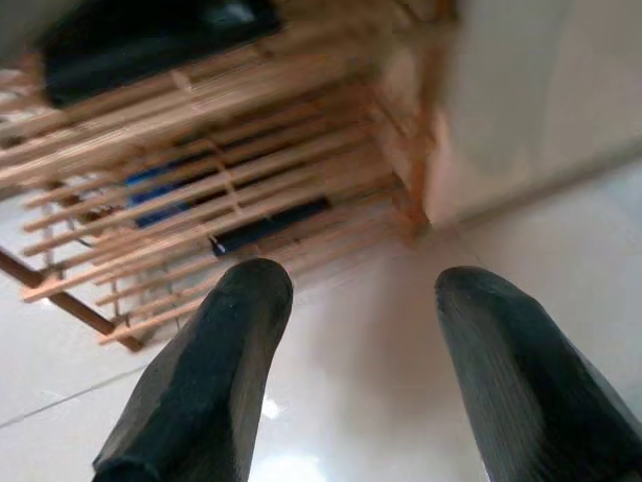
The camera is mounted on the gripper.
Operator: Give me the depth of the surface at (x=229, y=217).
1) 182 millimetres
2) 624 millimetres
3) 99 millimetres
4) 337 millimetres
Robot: 2
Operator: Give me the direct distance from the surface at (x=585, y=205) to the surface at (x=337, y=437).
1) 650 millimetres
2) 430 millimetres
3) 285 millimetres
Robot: 1
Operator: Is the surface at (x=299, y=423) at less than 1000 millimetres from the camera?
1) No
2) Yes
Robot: 2
